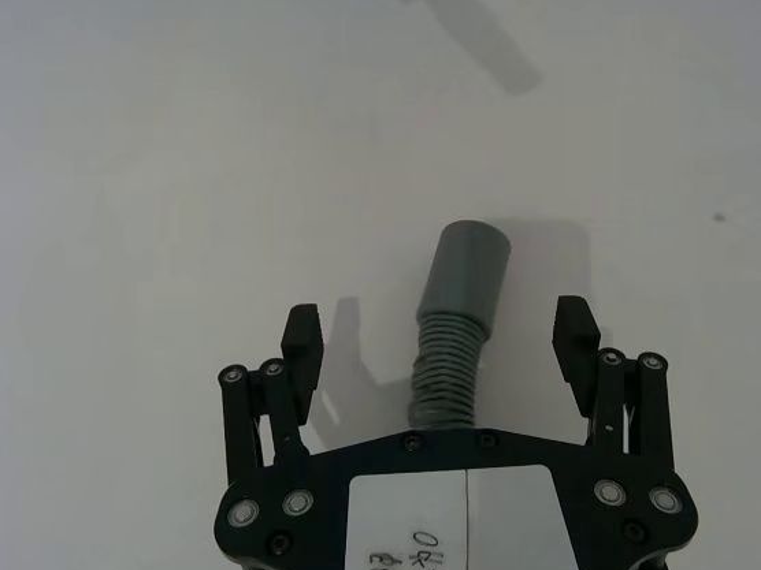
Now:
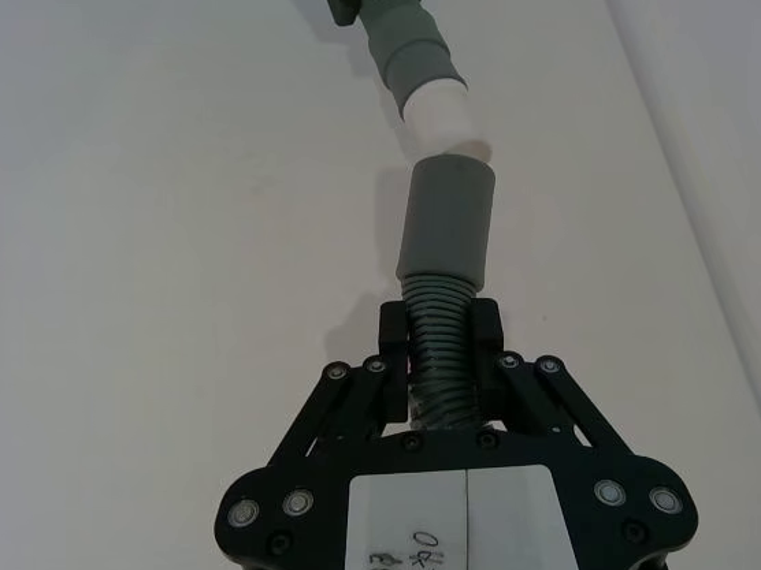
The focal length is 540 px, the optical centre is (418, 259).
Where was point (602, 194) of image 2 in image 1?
[672, 38]
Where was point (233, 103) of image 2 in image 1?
[273, 71]
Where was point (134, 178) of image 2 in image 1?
[202, 158]
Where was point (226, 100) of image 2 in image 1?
[266, 71]
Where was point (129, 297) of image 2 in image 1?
[226, 260]
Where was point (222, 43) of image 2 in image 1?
[248, 28]
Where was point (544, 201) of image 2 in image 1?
[612, 61]
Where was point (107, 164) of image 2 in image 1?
[174, 155]
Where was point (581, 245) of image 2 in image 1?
[669, 88]
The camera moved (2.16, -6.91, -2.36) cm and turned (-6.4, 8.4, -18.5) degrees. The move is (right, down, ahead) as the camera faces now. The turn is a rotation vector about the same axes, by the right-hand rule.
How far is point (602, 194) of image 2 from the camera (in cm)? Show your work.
In image 1: (672, 38)
Lens distortion: small
With the camera's turn undone = (672, 38) rotated by (6.4, -8.4, 18.5) degrees = (654, 62)
Shift in y = 62 - 194 = -132 px
Pixels from centre = 62 - 259 = -197 px
Depth = (focal length × move down - pixels from centre × move ahead) / shift = (540 × (-6.91) - (-197) × (-2.36)) / (-132) = (-3731.4 - 464.92) / (-132) = -4196.32 / (-132) = 31.8 cm
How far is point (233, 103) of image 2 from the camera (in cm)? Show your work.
In image 1: (273, 71)
Lens distortion: small
With the camera's turn undone = (273, 71) rotated by (6.4, -8.4, 18.5) degrees = (261, -63)
Shift in y = -63 - 103 = -166 px
Pixels from centre = -63 - 259 = -322 px
Depth = (focal length × move down - pixels from centre × move ahead) / shift = (540 × (-6.91) - (-322) × (-2.36)) / (-166) = (-3731.4 - 759.92) / (-166) = -4491.32 / (-166) = 27.1 cm
